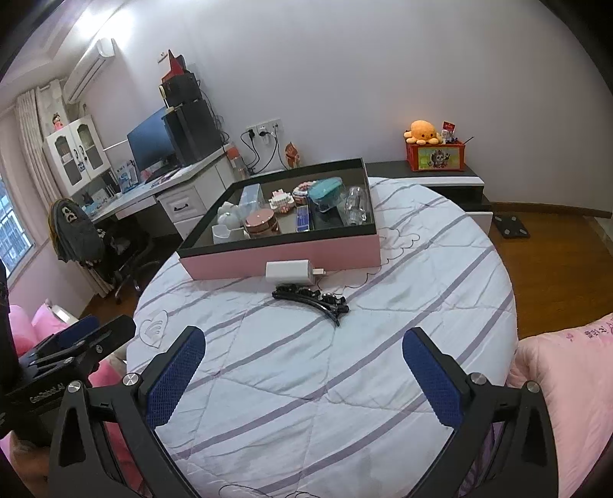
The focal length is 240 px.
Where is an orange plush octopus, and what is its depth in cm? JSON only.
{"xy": [422, 132], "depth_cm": 98.0}
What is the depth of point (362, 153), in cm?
133.1
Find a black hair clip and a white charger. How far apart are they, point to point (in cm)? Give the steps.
Black hair clip: at (312, 300), depth ~ 25.1 cm
White charger: at (289, 271), depth ~ 25.9 cm
Gap across the image ~ 3.9 cm
Depth gap = 25.9 - 25.1 = 0.8 cm
Straight-line distance = sqrt(gap across the image**2 + depth gap**2) = sqrt(3.9**2 + 0.8**2) = 4.0 cm
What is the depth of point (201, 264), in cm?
32.3
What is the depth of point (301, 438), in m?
0.149
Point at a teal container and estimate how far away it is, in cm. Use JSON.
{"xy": [325, 190], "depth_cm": 34.2}
